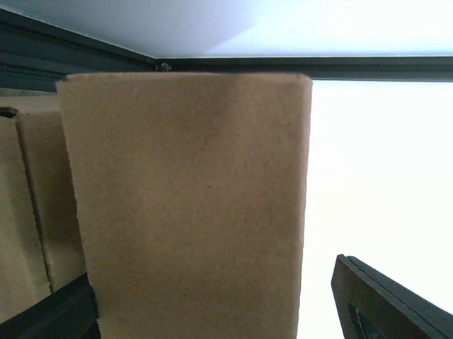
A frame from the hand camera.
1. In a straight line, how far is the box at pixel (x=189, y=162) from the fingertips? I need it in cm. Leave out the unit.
5.1
